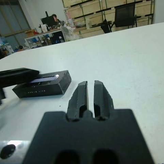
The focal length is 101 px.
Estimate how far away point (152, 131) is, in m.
0.118
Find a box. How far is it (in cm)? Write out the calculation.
Position in the image: (42, 84)
Edge pixels: (12, 89), (70, 81)
Apparent size = sqrt((70 - 12)^2 + (89 - 81)^2) = 59 px
Real size: about 13.3 cm
Depth = focal length * real size / apparent size = 101 * 13.3 / 59 = 22.8 cm
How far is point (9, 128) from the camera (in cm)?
16.8
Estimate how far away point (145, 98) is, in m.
0.159
